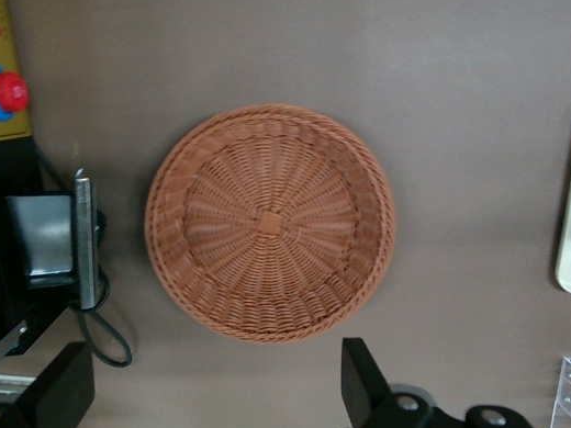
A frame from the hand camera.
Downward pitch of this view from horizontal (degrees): 74
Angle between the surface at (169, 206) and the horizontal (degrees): 57
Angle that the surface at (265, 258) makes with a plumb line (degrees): 86
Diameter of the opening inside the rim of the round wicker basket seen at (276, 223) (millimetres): 274
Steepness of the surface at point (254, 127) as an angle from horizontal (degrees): 52
